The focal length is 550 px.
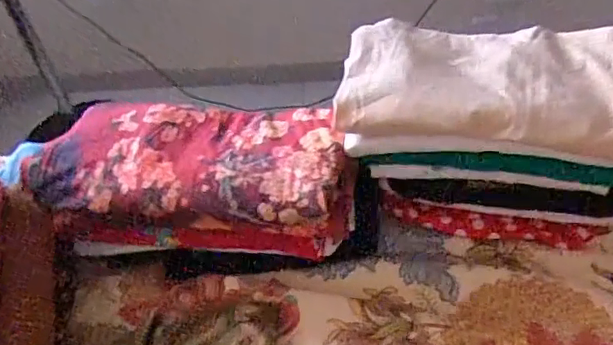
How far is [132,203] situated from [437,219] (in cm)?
31.8

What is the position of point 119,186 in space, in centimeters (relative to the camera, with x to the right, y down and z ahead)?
(-18.4, 1.4, 54.2)

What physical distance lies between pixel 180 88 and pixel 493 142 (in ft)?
3.80

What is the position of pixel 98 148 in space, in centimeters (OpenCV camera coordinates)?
(-21.5, -2.4, 57.2)

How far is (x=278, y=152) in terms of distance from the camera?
1.817ft

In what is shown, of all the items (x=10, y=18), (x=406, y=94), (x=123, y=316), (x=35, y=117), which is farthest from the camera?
(x=35, y=117)

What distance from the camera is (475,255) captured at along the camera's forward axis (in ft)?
1.90

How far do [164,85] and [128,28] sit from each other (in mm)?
238

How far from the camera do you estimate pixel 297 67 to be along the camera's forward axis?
1.42 m

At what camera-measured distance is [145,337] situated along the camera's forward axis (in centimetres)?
55.6

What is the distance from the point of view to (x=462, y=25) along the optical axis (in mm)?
1389

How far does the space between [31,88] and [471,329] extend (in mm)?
1296

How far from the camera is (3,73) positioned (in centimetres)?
137.6

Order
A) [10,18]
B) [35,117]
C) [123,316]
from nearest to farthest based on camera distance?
[123,316], [10,18], [35,117]

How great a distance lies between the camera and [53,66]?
139.4 cm

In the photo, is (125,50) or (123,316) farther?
(125,50)

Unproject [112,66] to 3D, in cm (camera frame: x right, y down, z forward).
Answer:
(-50.6, -27.5, 143.8)

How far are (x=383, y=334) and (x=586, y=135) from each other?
0.26 metres

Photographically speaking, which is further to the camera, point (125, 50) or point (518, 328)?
point (125, 50)

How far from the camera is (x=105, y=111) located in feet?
2.08

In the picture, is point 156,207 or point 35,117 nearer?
point 156,207

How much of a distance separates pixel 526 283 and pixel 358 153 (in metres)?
0.21

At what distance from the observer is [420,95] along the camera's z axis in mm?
514
